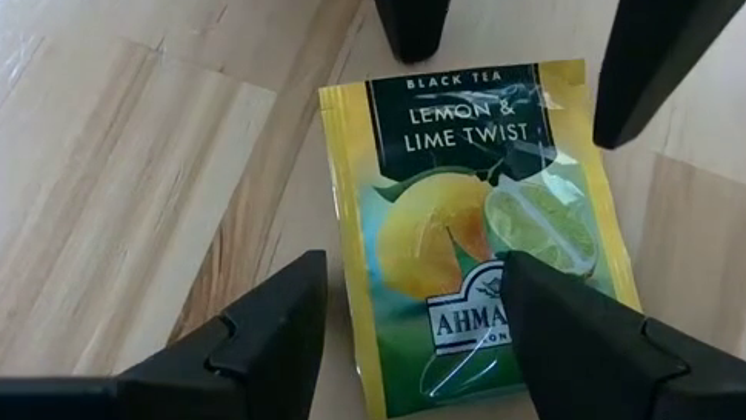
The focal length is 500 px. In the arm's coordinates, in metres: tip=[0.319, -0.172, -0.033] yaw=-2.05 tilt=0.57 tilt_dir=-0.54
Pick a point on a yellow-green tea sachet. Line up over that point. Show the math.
Yellow-green tea sachet: pixel (489, 234)
Where the gripper would land: (424, 280)
Gap right in the picture ≈ 0.014 m
Gap up in the picture ≈ 0.010 m
Picture right, in the arm's axes = (cos(yaw), sin(yaw)) = (cos(-2.05), sin(-2.05)) = (-0.461, -0.887)
Picture up, in the arm's axes = (-sin(yaw), cos(yaw)) = (0.887, -0.461)
Move = gap right × picture right + gap up × picture up = 0.014 × (-0.461, -0.887) + 0.010 × (0.887, -0.461) = (0.002, -0.017) m
Target = tip + move = (0.319, -0.172) + (0.002, -0.017) = (0.321, -0.189) m
Length of the move = √(0.002² + (-0.017)²) = 0.017 m
Already lined up (within 0.02 m)? 0.017 < 0.02, so yes
